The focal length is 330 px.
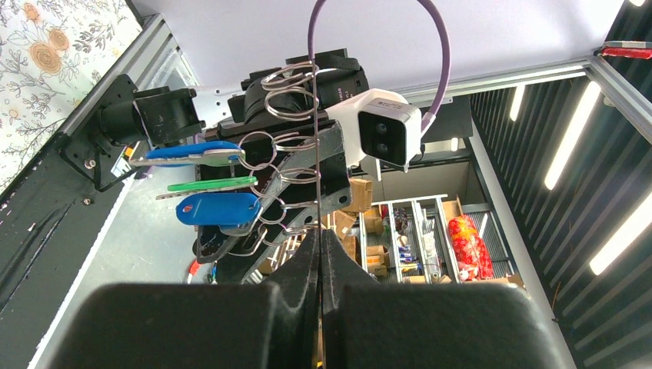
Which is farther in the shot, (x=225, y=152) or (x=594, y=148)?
(x=594, y=148)

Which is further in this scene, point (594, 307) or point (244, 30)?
point (594, 307)

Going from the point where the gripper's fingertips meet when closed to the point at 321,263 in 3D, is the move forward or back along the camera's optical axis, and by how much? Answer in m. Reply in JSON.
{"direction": "back", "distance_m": 0.049}

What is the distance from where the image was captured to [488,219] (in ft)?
14.518

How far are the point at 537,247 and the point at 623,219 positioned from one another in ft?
4.270

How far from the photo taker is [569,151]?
10.613 ft

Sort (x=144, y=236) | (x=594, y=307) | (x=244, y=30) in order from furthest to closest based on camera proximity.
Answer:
(x=594, y=307) > (x=244, y=30) > (x=144, y=236)

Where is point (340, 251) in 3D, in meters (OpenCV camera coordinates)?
(0.004, 0.021, 0.109)

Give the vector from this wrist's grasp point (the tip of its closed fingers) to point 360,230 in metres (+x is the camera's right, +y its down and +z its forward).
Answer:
(0.454, 0.555, 4.348)

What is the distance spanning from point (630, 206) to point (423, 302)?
3699 mm

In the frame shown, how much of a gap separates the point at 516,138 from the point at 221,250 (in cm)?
470.7

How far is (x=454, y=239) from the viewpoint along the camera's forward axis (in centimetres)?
408.4

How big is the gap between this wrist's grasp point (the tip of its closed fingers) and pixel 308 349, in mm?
91

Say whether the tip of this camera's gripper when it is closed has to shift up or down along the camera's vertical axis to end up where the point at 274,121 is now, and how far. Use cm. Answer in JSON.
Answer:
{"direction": "up", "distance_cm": 6.7}

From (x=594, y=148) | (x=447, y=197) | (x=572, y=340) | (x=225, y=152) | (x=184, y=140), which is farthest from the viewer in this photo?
(x=447, y=197)

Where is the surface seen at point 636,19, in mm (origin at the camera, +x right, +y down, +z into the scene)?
(2056, -1122, 2192)

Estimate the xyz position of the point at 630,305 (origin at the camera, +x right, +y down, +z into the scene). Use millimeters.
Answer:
(2653, 1029, 2866)

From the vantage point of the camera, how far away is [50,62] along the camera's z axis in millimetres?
438

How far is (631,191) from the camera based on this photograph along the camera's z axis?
269.7cm

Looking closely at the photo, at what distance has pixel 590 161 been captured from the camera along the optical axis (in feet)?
10.080

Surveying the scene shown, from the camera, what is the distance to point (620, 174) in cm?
278.0

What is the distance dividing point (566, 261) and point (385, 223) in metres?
2.082

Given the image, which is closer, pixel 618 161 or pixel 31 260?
pixel 31 260

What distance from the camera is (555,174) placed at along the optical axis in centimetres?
351.0

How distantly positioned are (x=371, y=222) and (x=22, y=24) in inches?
170.37

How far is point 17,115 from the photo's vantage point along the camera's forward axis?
388 mm

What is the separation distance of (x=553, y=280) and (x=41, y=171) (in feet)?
15.276
